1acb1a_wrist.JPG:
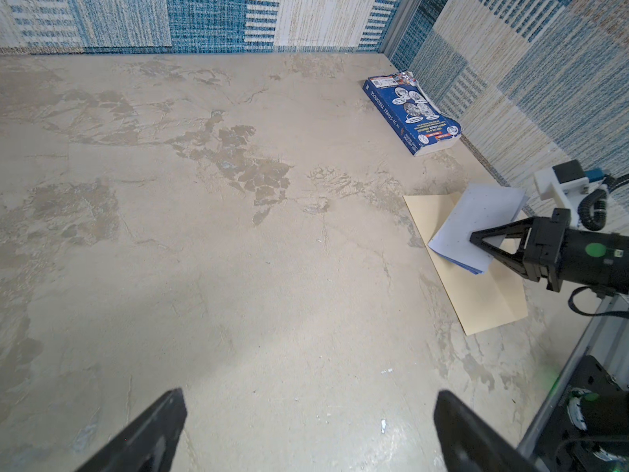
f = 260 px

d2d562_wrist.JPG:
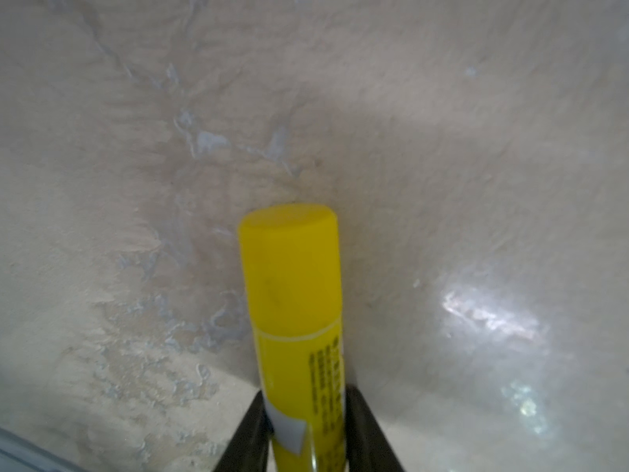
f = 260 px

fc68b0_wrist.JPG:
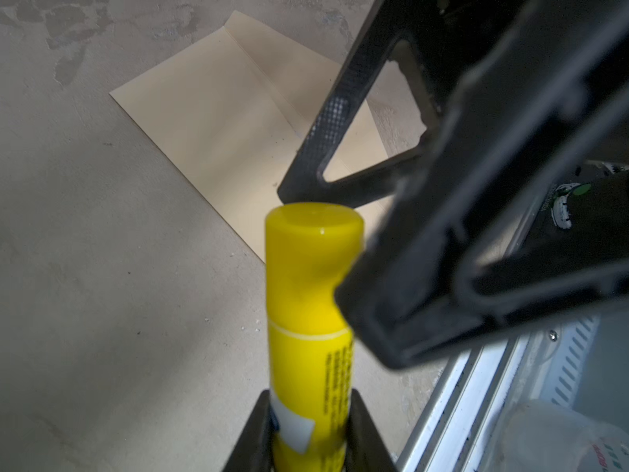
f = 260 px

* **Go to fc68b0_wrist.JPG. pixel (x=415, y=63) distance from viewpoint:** 85 mm
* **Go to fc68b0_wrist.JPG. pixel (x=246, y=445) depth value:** 68 mm
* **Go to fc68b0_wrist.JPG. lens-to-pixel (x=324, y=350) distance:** 68 mm
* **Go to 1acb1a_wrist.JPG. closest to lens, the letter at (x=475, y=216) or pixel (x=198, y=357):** pixel (x=198, y=357)
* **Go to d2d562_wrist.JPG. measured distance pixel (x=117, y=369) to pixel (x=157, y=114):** 109 mm
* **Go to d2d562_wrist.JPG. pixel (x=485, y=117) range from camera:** 61 mm
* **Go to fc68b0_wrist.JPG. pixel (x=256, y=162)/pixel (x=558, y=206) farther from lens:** pixel (x=558, y=206)
